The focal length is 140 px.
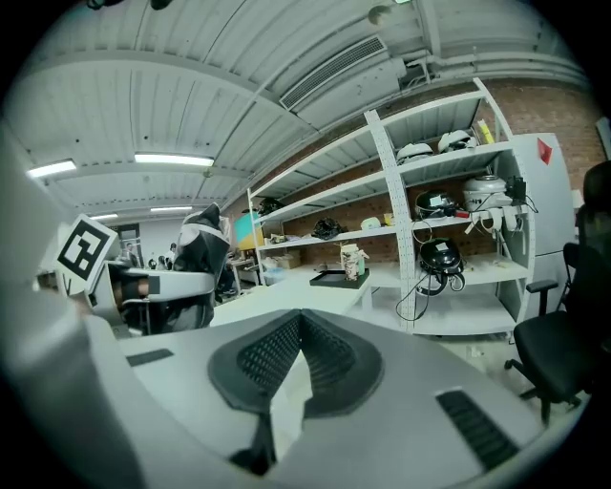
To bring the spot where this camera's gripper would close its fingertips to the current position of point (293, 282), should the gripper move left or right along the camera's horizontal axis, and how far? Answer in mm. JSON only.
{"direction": "left", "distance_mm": 63}

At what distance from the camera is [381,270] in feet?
4.383

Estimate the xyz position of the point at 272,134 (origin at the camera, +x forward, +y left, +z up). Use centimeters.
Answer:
(214.3, 53.8, 185.2)

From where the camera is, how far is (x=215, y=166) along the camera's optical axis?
266.0 centimetres

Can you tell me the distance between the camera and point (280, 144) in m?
2.498

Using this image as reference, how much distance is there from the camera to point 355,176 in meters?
1.699

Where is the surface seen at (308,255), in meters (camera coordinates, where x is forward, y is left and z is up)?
(2.369, -0.086, -0.244)

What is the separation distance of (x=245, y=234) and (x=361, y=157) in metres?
2.474

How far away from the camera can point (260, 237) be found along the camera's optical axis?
2.338 metres

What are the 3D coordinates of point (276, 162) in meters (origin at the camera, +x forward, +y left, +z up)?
(2.505, 0.513, 1.472)

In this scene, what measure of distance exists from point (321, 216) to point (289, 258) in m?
0.793

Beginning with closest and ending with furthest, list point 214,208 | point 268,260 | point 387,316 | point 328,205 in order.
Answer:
point 214,208 < point 387,316 < point 328,205 < point 268,260

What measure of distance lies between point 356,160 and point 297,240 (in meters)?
1.206

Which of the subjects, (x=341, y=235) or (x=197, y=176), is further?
(x=197, y=176)

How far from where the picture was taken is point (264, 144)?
240.9cm

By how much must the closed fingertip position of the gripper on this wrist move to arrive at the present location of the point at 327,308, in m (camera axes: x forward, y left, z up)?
(0.432, -0.104, -0.219)

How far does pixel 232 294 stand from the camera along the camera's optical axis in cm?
297.8

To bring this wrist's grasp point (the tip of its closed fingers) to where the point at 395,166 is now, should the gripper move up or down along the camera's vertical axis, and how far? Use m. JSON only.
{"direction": "up", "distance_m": 0.595}

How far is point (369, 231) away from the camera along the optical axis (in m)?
1.092

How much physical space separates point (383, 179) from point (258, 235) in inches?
77.52

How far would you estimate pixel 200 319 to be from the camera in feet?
0.418

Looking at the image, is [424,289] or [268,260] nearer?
[424,289]

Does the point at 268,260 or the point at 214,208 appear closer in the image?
the point at 214,208

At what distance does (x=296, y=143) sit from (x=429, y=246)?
89.22 inches

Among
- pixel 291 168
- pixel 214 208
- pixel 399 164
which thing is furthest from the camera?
pixel 291 168

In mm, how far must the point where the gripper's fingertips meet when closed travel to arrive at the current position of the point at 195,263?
137

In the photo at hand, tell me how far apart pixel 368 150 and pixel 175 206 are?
16.069 ft
